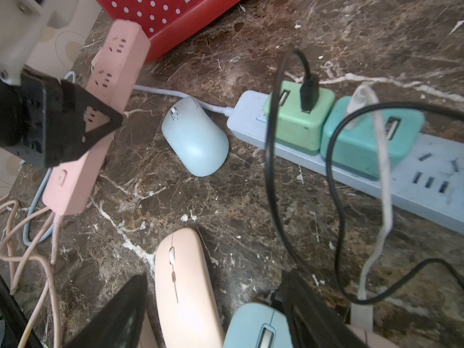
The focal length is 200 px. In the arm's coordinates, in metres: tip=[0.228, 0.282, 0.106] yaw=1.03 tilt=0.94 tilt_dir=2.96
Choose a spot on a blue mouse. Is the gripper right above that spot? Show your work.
Blue mouse: at (256, 328)
Spot straight below the gripper: (261, 273)
Error right in the image ≈ -0.002 m
Error up in the image ≈ -0.034 m
Image right, in the arm's axes = (cos(yaw), sin(yaw)) = (cos(1.03), sin(1.03)) = (0.515, 0.857)
Image up, in the arm's axes = (-sin(yaw), cos(yaw)) = (-0.857, 0.515)
Move = error right * image right + error up * image up = -0.002 * (0.515, 0.857) + (-0.034) * (-0.857, 0.515) = (0.028, -0.019) m
Target = tip + move = (0.228, 0.282) + (0.028, -0.019) = (0.256, 0.263) m
Length of the move = sqrt(0.028^2 + (-0.019)^2) = 0.034 m
Lined up (within 0.02 m)? 0.034 >= 0.02, so no
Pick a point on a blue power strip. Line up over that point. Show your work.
Blue power strip: at (433, 180)
Spot straight below the gripper: (261, 273)
Error right in the image ≈ 0.119 m
Error up in the image ≈ 0.054 m
Image right, in the arm's axes = (cos(yaw), sin(yaw)) = (cos(1.03), sin(1.03)) = (0.515, 0.857)
Image up, in the arm's axes = (-sin(yaw), cos(yaw)) = (-0.857, 0.515)
Move = error right * image right + error up * image up = 0.119 * (0.515, 0.857) + 0.054 * (-0.857, 0.515) = (0.015, 0.130) m
Target = tip + move = (0.228, 0.282) + (0.015, 0.130) = (0.243, 0.412) m
Length of the move = sqrt(0.015^2 + 0.130^2) = 0.131 m
Lined up before the move (within 0.02 m)? 0.131 >= 0.02, so no
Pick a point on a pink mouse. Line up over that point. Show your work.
Pink mouse: at (187, 286)
Spot straight below the gripper: (261, 273)
Error right in the image ≈ -0.062 m
Error up in the image ≈ -0.011 m
Image right, in the arm's axes = (cos(yaw), sin(yaw)) = (cos(1.03), sin(1.03)) = (0.515, 0.857)
Image up, in the arm's axes = (-sin(yaw), cos(yaw)) = (-0.857, 0.515)
Move = error right * image right + error up * image up = -0.062 * (0.515, 0.857) + (-0.011) * (-0.857, 0.515) = (-0.023, -0.059) m
Target = tip + move = (0.228, 0.282) + (-0.023, -0.059) = (0.205, 0.223) m
Length of the move = sqrt((-0.023)^2 + (-0.059)^2) = 0.063 m
Lined up before the move (within 0.02 m)? 0.063 >= 0.02, so no
